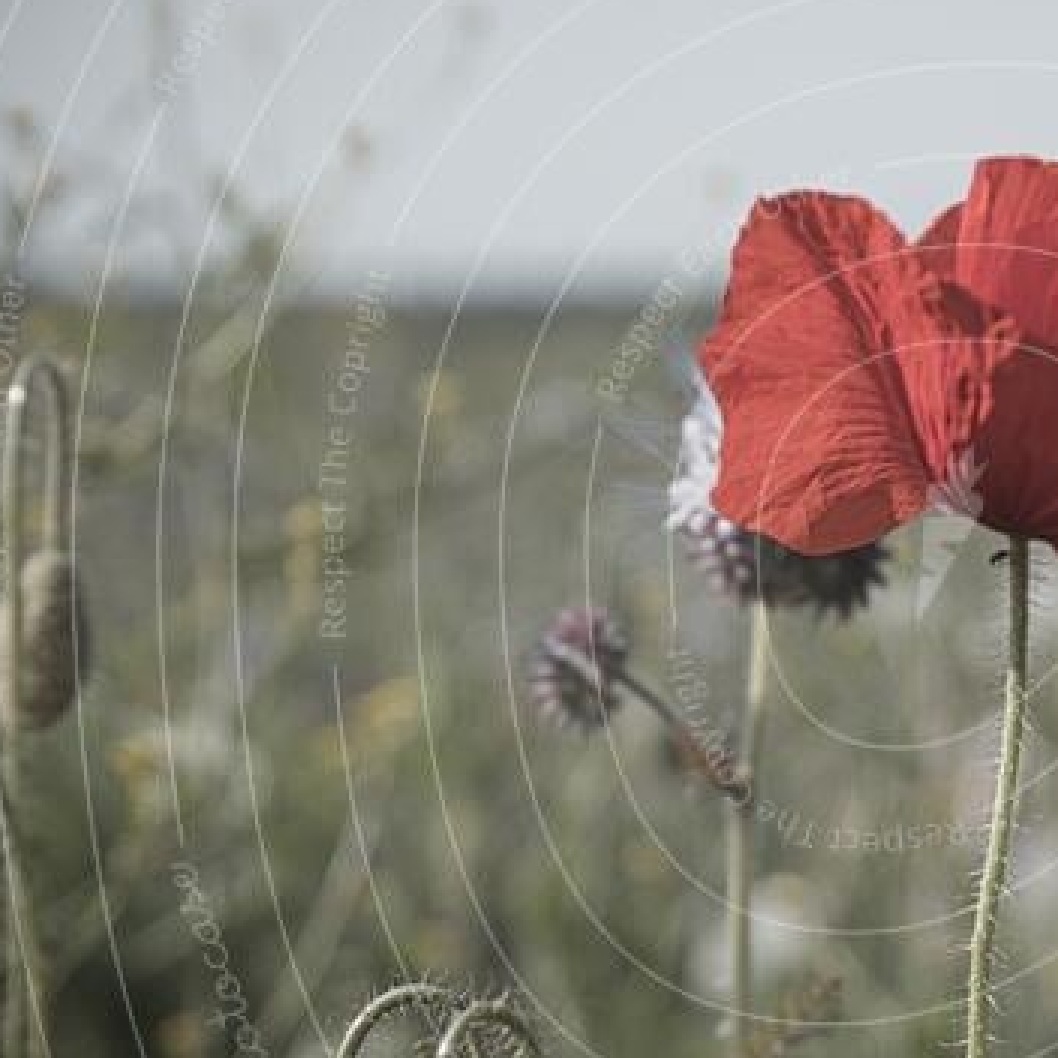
Operator: how far away is the poppy stem near x=990, y=930 from the thin plant stalk near x=7, y=752
1) 9 centimetres
2) 16 centimetres
3) 5 centimetres
Robot: 2) 16 centimetres
Operator: From the camera's point of view, which is nearer: the poppy stem near x=990, y=930 or the thin plant stalk near x=7, y=752?
1) the poppy stem
2) the thin plant stalk
Robot: 1) the poppy stem
Operator: The poppy petal near x=819, y=374 — depth?
1) 161 centimetres
2) 77 centimetres
3) 340 centimetres
4) 36 centimetres
Robot: 4) 36 centimetres
